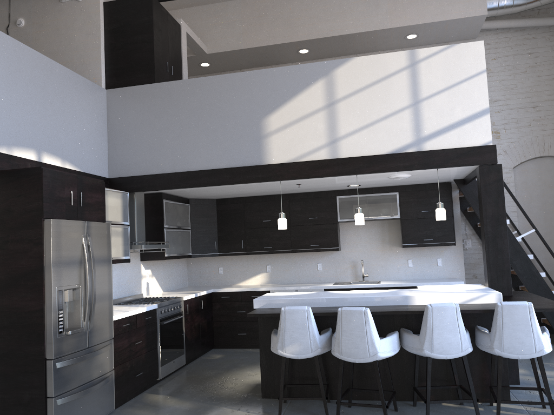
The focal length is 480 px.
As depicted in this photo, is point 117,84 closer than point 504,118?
Yes

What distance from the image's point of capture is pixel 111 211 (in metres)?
5.21

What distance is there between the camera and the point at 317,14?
732 centimetres

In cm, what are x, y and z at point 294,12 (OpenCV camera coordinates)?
(27, -312, 740)

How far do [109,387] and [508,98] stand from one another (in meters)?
6.86

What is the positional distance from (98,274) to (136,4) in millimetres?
3535

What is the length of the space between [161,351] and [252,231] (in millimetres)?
2548

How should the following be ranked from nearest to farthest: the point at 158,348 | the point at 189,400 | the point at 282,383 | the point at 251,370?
the point at 282,383 < the point at 189,400 < the point at 158,348 < the point at 251,370

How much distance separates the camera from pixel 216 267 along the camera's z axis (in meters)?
7.89

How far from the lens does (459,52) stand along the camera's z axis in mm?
5016

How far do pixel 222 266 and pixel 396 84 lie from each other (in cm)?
416

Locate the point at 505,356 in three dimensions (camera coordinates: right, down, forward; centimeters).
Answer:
(179, 111, 377)

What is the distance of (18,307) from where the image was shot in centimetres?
377

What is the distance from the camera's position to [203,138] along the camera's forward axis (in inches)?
220

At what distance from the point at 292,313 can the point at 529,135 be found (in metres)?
5.36

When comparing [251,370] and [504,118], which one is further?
[504,118]

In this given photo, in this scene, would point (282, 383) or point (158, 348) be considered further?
point (158, 348)

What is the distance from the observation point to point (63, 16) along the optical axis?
19.9 feet

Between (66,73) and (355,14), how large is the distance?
168 inches

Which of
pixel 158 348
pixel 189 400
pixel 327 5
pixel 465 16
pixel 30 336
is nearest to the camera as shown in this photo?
pixel 30 336

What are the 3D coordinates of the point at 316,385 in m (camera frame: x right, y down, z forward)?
(0.36, 1.59, 4.45)

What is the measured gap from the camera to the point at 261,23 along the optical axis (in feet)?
24.6

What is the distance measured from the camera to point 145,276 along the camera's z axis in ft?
21.6
